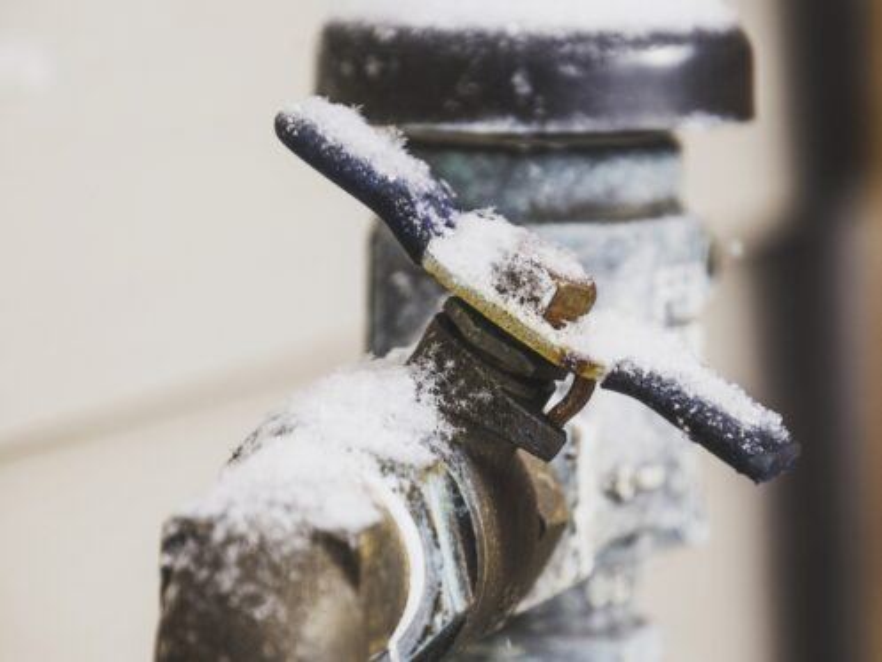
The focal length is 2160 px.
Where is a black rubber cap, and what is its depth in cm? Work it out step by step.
Position in the image: (538, 78)
Endpoints: (318, 71), (751, 82)
Span in pixels = √((751 − 318)² + (82 − 71)²) = 433 px
Actual span ≈ 6.7 cm
Distance from the camera = focal length × actual span ÷ span in pixels = 2160 × 6.7 ÷ 433 = 33.4 cm
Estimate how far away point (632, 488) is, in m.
0.364
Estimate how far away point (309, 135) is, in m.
0.289
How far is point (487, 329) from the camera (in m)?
0.293
